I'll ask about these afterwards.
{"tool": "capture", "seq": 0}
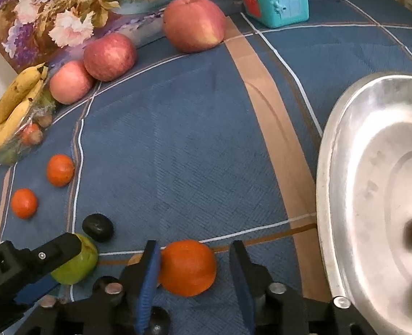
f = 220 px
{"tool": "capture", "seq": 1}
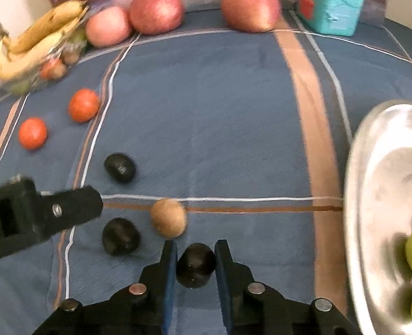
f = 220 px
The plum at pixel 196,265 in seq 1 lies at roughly 0.108 m from the camera.
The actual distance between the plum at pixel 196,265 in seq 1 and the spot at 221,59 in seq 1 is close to 0.196 m.
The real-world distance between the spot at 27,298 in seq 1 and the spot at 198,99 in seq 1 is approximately 0.254 m.
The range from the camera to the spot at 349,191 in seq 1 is 0.112 m.
